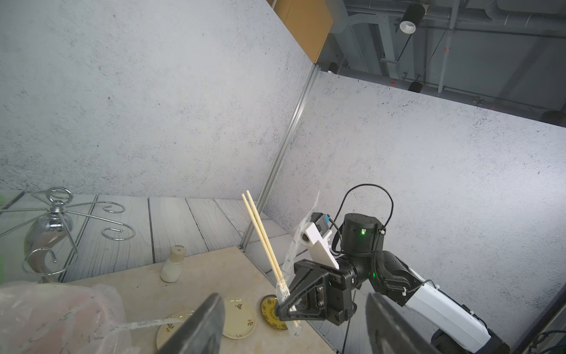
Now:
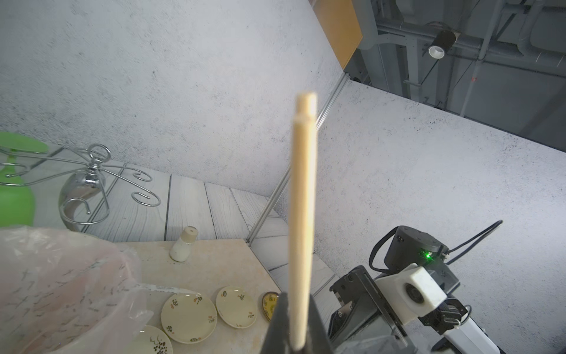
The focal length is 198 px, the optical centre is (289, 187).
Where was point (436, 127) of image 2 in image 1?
[409, 109]
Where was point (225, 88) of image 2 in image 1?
[191, 101]
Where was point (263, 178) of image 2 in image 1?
[248, 183]
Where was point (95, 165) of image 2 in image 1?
[57, 209]
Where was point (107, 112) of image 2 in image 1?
[65, 148]
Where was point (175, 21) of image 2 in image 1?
[122, 41]
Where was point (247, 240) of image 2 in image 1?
[240, 246]
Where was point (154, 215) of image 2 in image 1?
[138, 240]
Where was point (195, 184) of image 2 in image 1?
[177, 202]
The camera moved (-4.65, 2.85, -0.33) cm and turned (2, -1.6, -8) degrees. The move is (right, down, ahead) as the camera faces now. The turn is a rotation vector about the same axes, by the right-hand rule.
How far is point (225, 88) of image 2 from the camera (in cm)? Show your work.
Match in image 1: (191, 101)
Lens distortion: small, but non-square pixels can throw off triangulation
Depth ≈ 62.0 cm
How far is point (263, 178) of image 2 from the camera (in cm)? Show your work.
Match in image 1: (248, 183)
Lens distortion: small
With the camera's turn undone = (248, 183) rotated by (-2, 1.6, 8) degrees = (254, 185)
Shift in x = 254 - 263 = -9 px, too small to triangulate
Depth ≈ 97.3 cm
